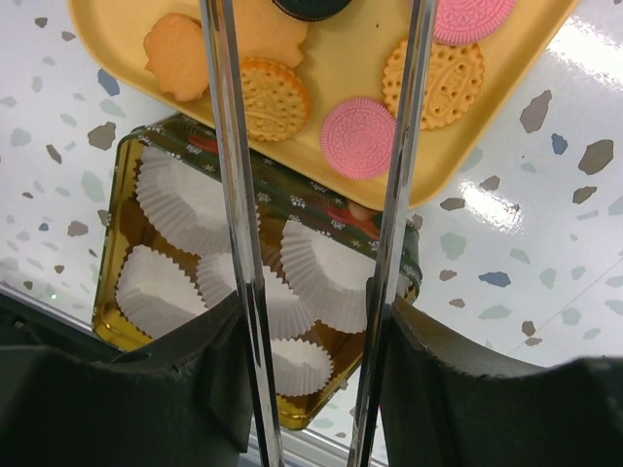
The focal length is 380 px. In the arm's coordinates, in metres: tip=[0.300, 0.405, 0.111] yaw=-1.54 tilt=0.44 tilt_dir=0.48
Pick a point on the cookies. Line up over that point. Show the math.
Cookies: pixel (359, 136)
Spot straight below the gripper: (336, 230)
Error right in the image ≈ 0.006 m
Error up in the image ≈ 0.039 m
Image right, in the arm's axes = (cos(yaw), sin(yaw)) = (cos(-1.54), sin(-1.54)) = (0.031, -1.000)
Image up, in the arm's axes = (-sin(yaw), cos(yaw)) = (1.000, 0.031)
Move = error right × image right + error up × image up = 0.006 × (0.031, -1.000) + 0.039 × (1.000, 0.031) = (0.039, -0.005) m
New position = tip + move = (0.300, 0.405) + (0.039, -0.005) = (0.339, 0.400) m
Length of the move = √(0.039² + (-0.005)²) = 0.039 m
Lined up to begin with (within 0.02 m)? 0.039 ≥ 0.02, so no
